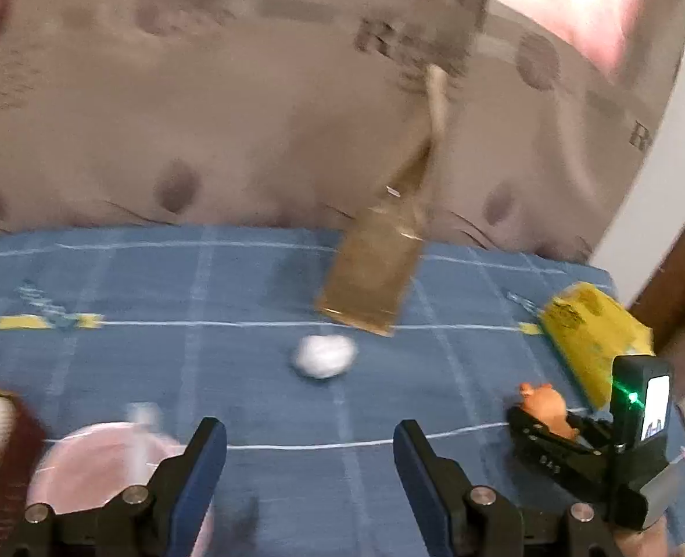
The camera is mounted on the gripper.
> Which one is more distant from the lens: the pink bowl @ (106, 468) or the white crumpled ball @ (324, 356)?
white crumpled ball
> Estimate the distance that separates the white crumpled ball @ (324, 356) and the spot at (43, 395). (in centimeters) Just the number.
25.0
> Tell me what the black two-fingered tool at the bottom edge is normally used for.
It is used for grasping and picking up objects.
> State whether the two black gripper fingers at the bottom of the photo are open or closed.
The gripper fingers are open, with a wide gap between them.
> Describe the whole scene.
A blue surface with a pattern of pale lines holds several items, including a small white lump, a flat brown item with a long strap-like part, and a round pink container. Black gripper fingers reach in from the bottom edge, and another black device with a green light is at the right near an orange object and a yellow package. Brownish fabric with dark spots and some lettering covers the background.
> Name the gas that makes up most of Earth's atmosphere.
Nitrogen
